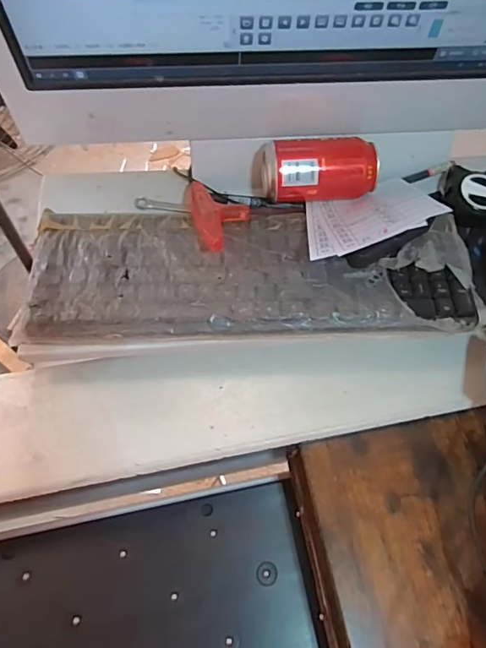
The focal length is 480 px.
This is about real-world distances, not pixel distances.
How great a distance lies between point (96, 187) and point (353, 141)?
0.287 m

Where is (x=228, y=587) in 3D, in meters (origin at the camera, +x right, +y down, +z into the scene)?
(-0.014, 0.272, 0.532)

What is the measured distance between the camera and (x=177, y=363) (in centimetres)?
50.3

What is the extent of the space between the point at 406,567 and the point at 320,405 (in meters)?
0.160

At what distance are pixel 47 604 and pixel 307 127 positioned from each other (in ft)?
2.082

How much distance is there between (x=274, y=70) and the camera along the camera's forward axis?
0.429 m

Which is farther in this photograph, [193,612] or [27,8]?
[193,612]

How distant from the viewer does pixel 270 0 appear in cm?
36.9

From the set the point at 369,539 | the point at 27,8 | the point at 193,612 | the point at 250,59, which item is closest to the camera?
the point at 27,8

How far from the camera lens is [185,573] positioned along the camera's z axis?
1.756 feet

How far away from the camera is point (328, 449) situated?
1.615 ft

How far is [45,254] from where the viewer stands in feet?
1.541

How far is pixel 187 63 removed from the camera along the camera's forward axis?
0.418 m

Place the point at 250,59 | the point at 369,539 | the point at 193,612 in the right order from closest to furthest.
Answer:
the point at 250,59 < the point at 369,539 < the point at 193,612

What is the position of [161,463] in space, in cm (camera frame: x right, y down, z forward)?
(-7.6, 12.8, 46.9)

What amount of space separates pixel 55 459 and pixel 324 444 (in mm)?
260

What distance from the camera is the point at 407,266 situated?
18.77 inches

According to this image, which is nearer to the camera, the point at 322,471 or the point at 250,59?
the point at 250,59

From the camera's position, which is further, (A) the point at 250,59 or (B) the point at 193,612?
(B) the point at 193,612

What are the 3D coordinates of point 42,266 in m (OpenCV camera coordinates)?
(-0.193, -0.059, 0.463)

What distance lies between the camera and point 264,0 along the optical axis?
36.9 cm

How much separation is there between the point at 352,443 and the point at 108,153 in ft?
6.001

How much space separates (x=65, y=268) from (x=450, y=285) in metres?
0.380
